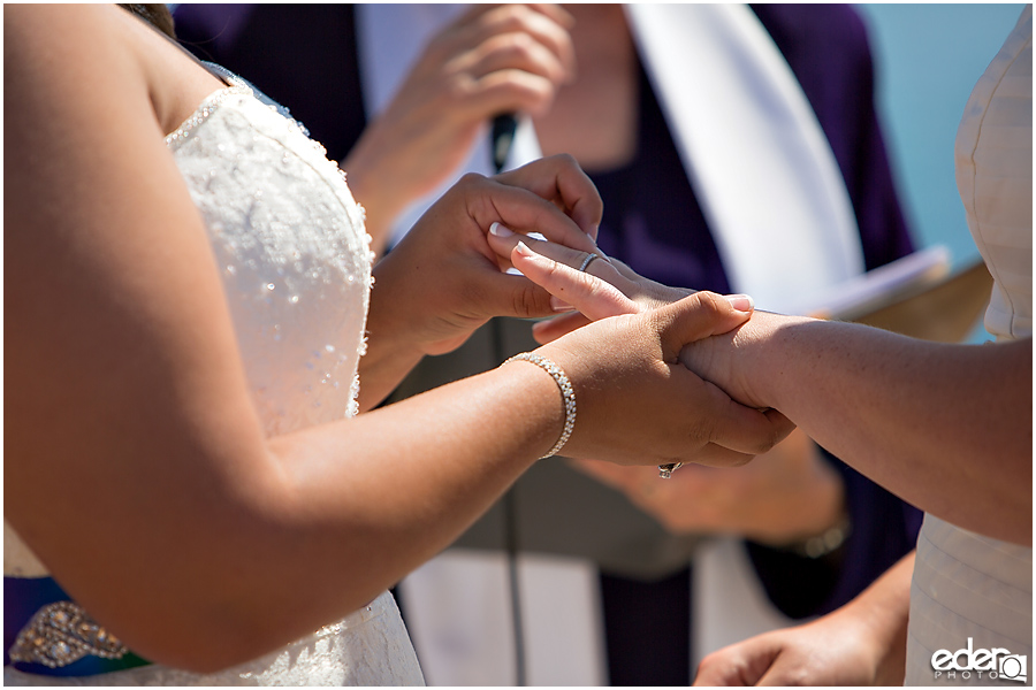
- Can the hand, opened 0.02 m, get around the rhinestone bracelet? Answer yes or no.
- yes
- What depth would a depth sensor at the camera report for the rhinestone bracelet? Round it.
- 0.79 m
